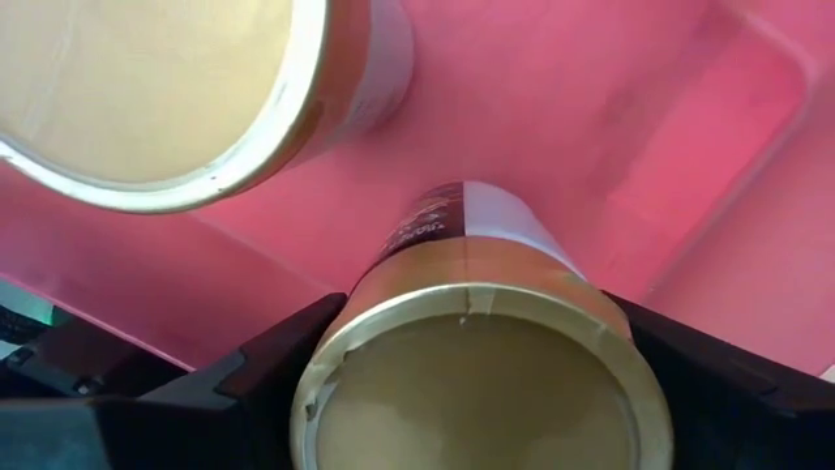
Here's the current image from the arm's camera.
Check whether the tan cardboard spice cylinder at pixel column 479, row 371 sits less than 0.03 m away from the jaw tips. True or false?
False
